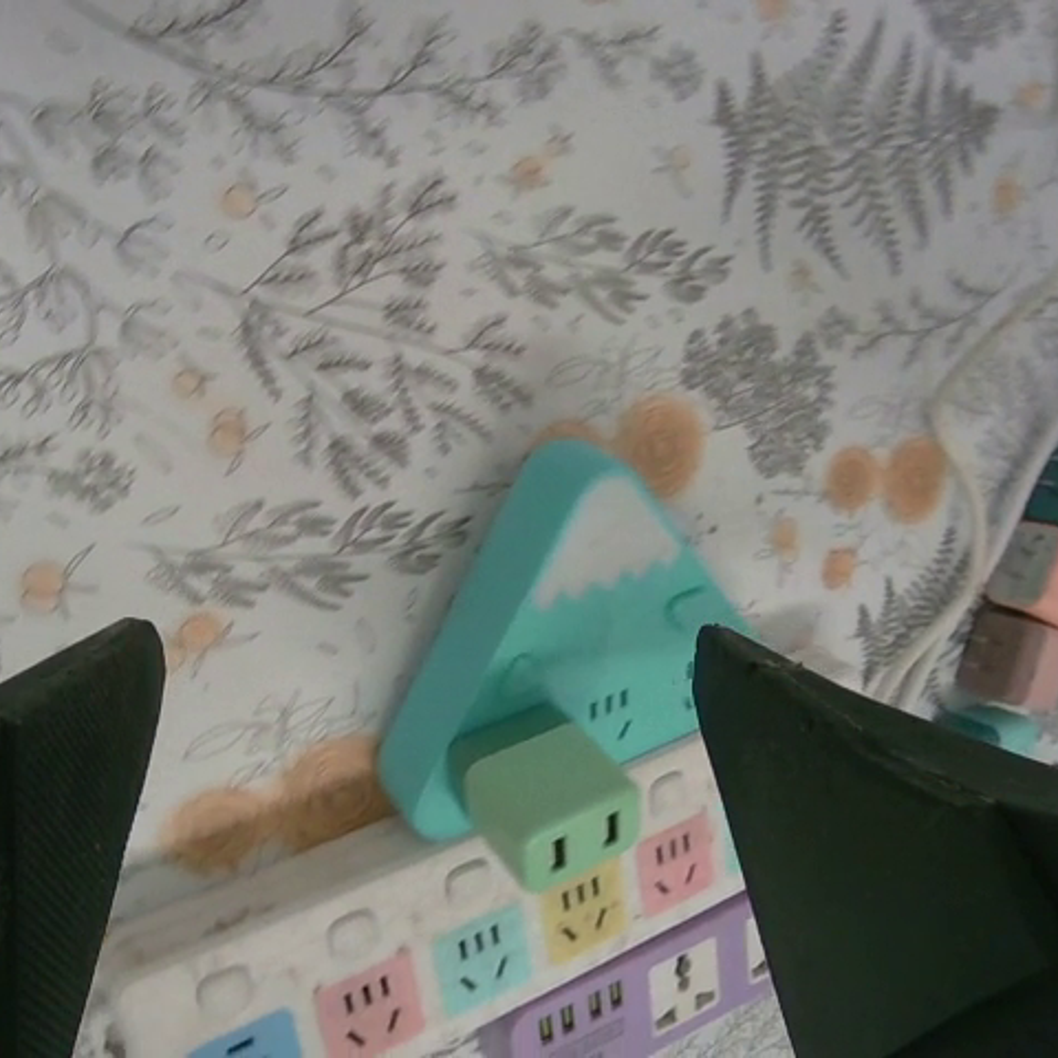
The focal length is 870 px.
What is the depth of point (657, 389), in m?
0.322
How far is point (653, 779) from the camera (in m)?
0.315
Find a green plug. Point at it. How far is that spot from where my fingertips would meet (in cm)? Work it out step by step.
Where the fingertips would meet: at (424, 640), depth ≈ 14.9 cm
Green plug: at (549, 803), depth ≈ 24.2 cm
Ahead = object depth - fingertip depth = 24.2 - 14.9 = 9.3 cm
Right of the fingertips ≈ 3.6 cm
Down from the fingertips ≈ 5.8 cm
Total distance = √(ahead² + right² + down²) = √(9.3² + 3.6² + 5.8²) = 11.5 cm
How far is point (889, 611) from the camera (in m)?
0.397
